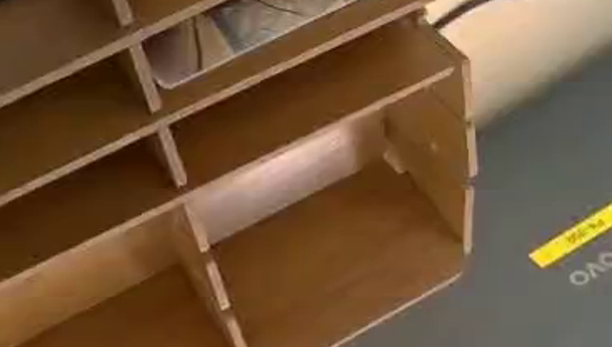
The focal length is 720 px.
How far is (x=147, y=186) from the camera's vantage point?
8.82 inches

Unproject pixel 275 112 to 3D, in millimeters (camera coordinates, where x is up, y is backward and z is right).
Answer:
(20, -244, -11)

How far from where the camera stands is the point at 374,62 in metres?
0.260

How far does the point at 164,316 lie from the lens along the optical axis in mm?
280

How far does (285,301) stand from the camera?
11.37 inches

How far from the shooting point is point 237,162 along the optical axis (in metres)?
0.231

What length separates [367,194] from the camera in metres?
0.324

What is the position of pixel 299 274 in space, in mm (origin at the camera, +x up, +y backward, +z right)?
(-42, -297, -4)

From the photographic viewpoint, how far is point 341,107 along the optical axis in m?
0.248

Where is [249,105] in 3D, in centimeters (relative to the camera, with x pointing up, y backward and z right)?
(2.2, -24.5, -2.0)

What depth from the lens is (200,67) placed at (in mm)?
218

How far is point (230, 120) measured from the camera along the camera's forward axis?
0.241 m
